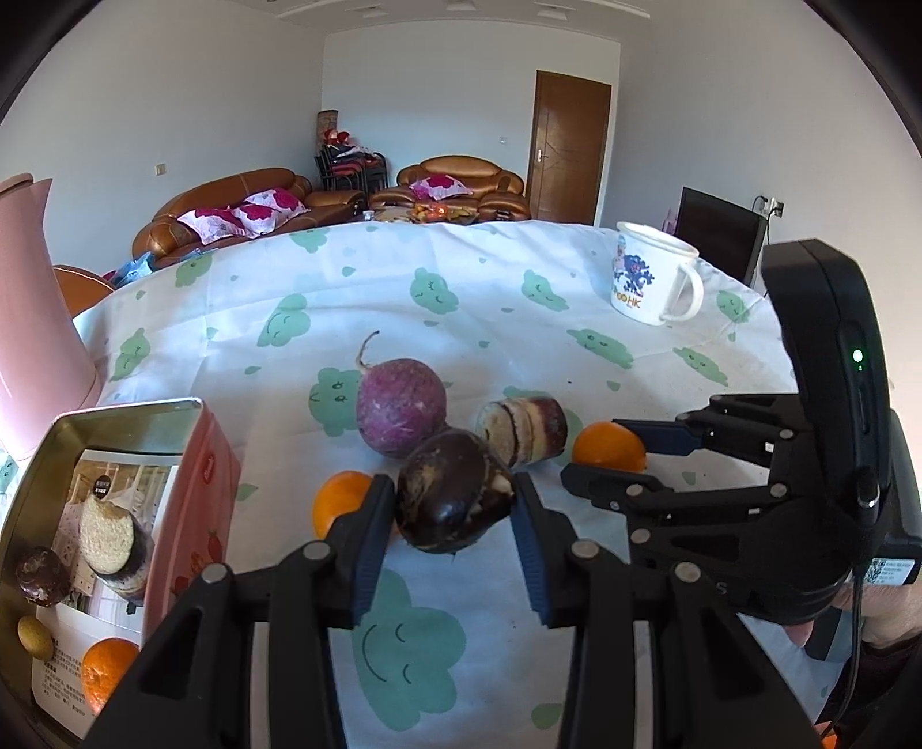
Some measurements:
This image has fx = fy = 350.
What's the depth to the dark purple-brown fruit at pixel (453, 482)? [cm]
10.4 cm
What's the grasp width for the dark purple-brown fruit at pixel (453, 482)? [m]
0.039 m
